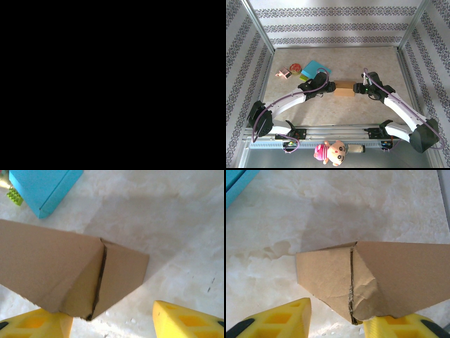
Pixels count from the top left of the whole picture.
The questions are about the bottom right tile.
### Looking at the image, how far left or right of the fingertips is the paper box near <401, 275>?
39 millimeters to the right

